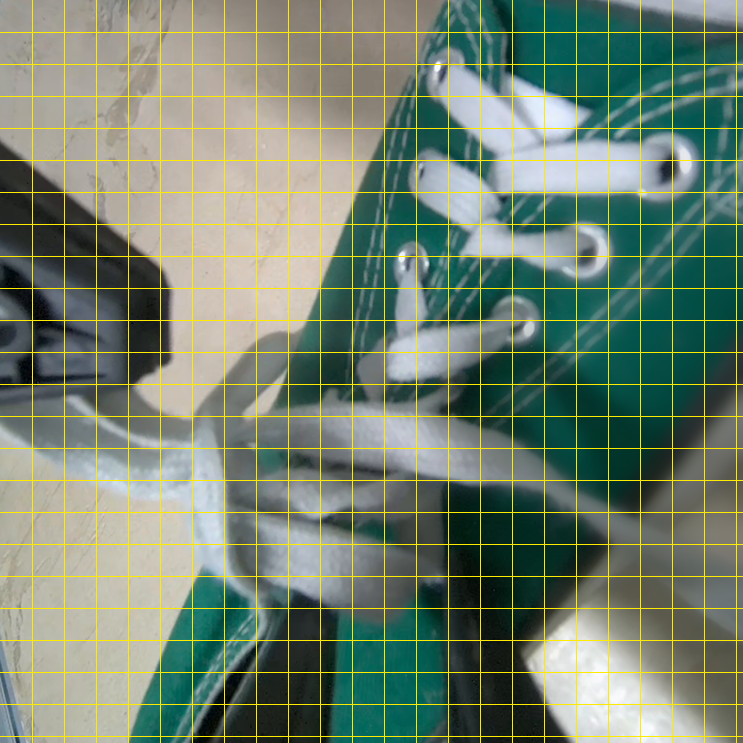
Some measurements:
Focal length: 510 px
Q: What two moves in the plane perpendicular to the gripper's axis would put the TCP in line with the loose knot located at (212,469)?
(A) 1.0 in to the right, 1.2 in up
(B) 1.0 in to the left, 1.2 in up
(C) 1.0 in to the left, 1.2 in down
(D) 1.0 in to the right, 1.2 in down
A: (B) 1.0 in to the left, 1.2 in up
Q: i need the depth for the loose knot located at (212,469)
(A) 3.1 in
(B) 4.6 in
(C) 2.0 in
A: (A) 3.1 in
